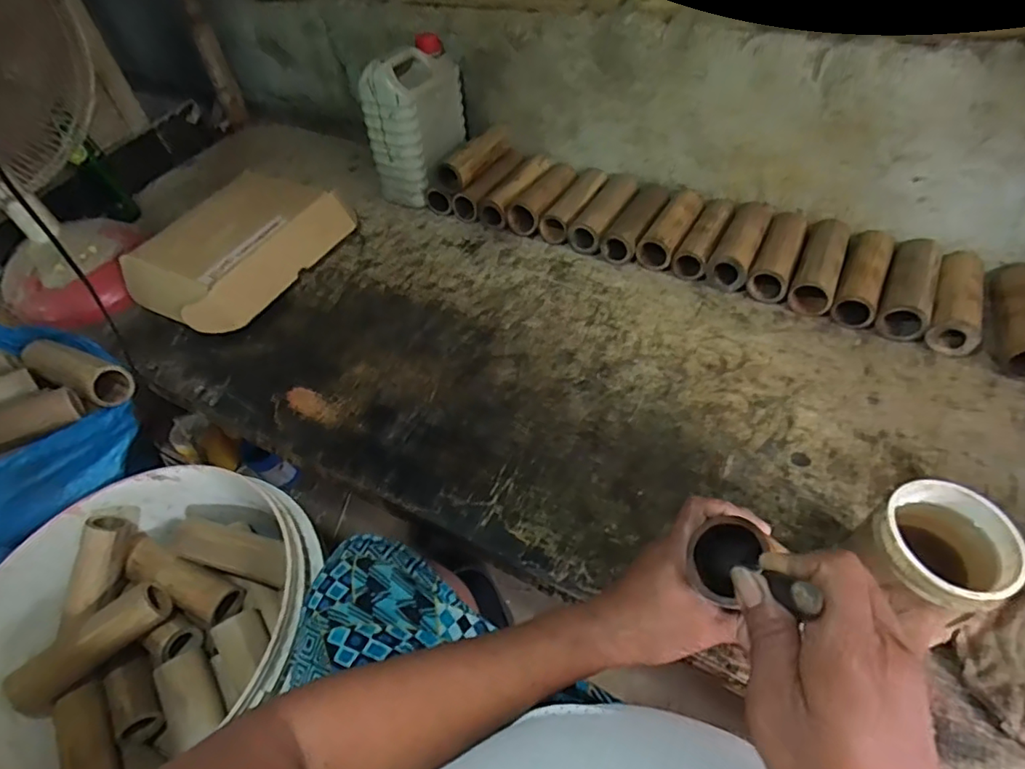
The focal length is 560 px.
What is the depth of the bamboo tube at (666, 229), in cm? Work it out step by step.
Edge pixels: (692, 190), (645, 268)
True size: about 14.5 cm
Size in pixels = sqrt((692 - 645)^2 + (268 - 190)^2) = 91 px
Depth = focal length * true size / size in pixels = 560 * 14.5 / 91 = 89.2 cm
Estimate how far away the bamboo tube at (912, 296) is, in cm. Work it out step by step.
Edge pixels: (924, 238), (897, 340)
True size: about 14.6 cm
Size in pixels = sqrt((924 - 897)^2 + (340 - 238)^2) = 106 px
Depth = focal length * true size / size in pixels = 560 * 14.6 / 106 = 77.1 cm
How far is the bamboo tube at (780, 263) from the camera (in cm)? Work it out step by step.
Edge pixels: (791, 211), (761, 301)
True size: about 14.2 cm
Size in pixels = sqrt((791 - 761)^2 + (301 - 211)^2) = 95 px
Depth = focal length * true size / size in pixels = 560 * 14.2 / 95 = 83.7 cm
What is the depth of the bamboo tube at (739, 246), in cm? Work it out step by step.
Edge pixels: (756, 201), (719, 289)
True size: about 14.5 cm
Size in pixels = sqrt((756 - 719)^2 + (289 - 201)^2) = 95 px
Depth = focal length * true size / size in pixels = 560 * 14.5 / 95 = 85.5 cm
